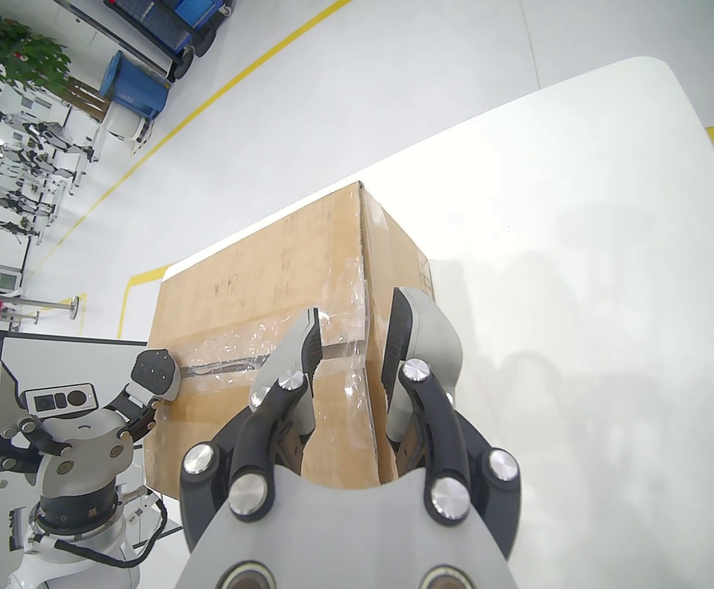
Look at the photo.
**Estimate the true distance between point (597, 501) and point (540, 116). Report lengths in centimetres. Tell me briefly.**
Taking depth into account, point (597, 501) and point (540, 116) are 37.9 centimetres apart.

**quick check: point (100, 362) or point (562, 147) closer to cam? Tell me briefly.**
Between point (100, 362) and point (562, 147), the one closer to the camera is point (562, 147).

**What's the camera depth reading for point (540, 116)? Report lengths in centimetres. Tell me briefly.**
The distance from the camera to point (540, 116) is 29.0 centimetres.

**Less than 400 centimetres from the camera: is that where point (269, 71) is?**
yes

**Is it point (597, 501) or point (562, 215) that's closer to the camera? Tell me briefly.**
Comparing point (597, 501) with point (562, 215), the nearer to the camera is point (597, 501).

